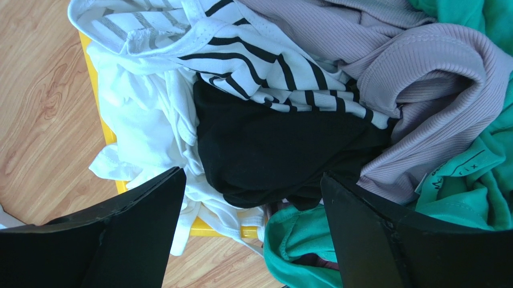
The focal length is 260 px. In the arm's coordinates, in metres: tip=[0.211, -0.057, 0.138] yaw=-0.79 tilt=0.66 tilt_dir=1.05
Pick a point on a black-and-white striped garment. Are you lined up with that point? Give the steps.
Black-and-white striped garment: at (265, 66)
Where the gripper would land if lowered vertically: (259, 161)
Error right in the image ≈ 0.004 m
Error up in the image ≈ 0.059 m
Image right, in the arm's axes = (cos(yaw), sin(yaw)) = (cos(-0.79), sin(-0.79)) = (0.704, -0.710)
Image up, in the arm's axes = (-sin(yaw), cos(yaw)) = (0.710, 0.704)
Move = error right * image right + error up * image up = 0.004 * (0.704, -0.710) + 0.059 * (0.710, 0.704) = (0.045, 0.039) m
Target = tip + move = (0.211, -0.057) + (0.045, 0.039) = (0.256, -0.018) m
Length of the move = sqrt(0.045^2 + 0.039^2) = 0.060 m
Lined up (within 0.02 m)? 0.060 >= 0.02, so no
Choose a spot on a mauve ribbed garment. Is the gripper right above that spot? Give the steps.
Mauve ribbed garment: at (421, 78)
Where the gripper would land if lowered vertically: (259, 161)
Error right in the image ≈ 0.085 m
Error up in the image ≈ 0.052 m
Image right, in the arm's axes = (cos(yaw), sin(yaw)) = (cos(-0.79), sin(-0.79)) = (0.704, -0.710)
Image up, in the arm's axes = (-sin(yaw), cos(yaw)) = (0.710, 0.704)
Move = error right * image right + error up * image up = 0.085 * (0.704, -0.710) + 0.052 * (0.710, 0.704) = (0.097, -0.024) m
Target = tip + move = (0.211, -0.057) + (0.097, -0.024) = (0.308, -0.081) m
Length of the move = sqrt(0.097^2 + (-0.024)^2) = 0.100 m
Lined up (within 0.02 m)? 0.100 >= 0.02, so no
